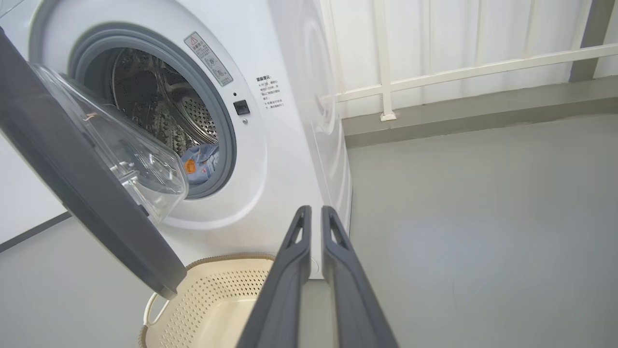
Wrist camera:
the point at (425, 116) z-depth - 1010 millimetres
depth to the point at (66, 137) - 170 millimetres
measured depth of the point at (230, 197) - 476 millimetres
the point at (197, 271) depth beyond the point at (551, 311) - 179 millimetres
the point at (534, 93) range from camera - 938 millimetres
